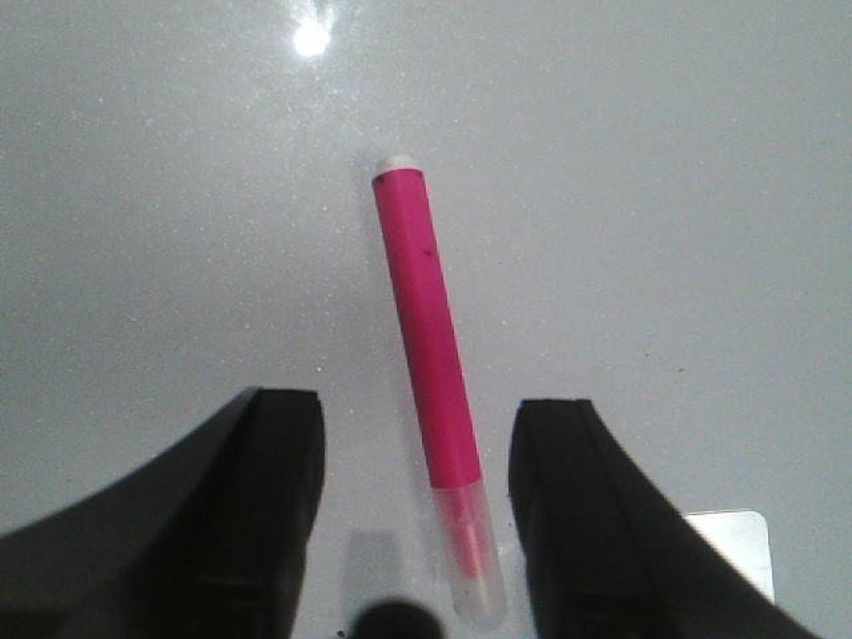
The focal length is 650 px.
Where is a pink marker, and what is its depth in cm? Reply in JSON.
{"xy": [397, 185], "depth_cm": 19.0}
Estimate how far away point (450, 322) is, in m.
0.19
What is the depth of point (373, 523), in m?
0.19
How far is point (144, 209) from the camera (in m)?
0.20
